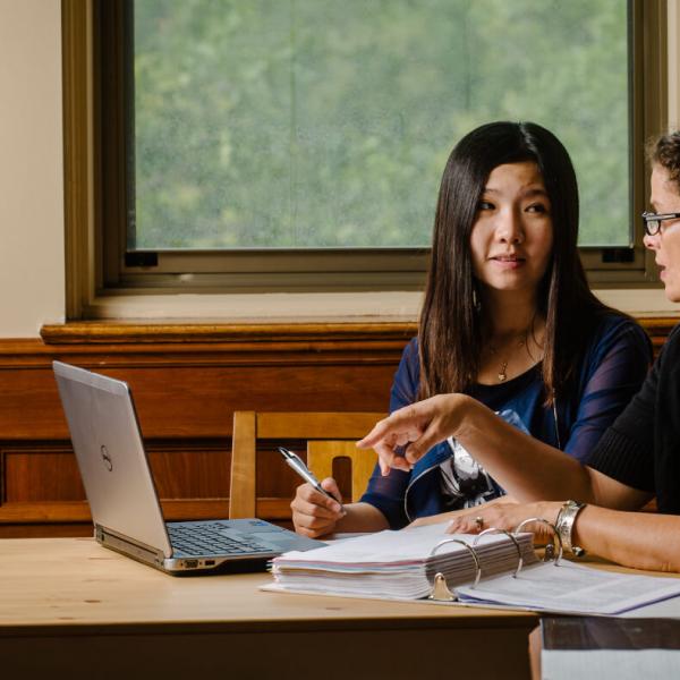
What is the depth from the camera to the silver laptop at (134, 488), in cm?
285.4
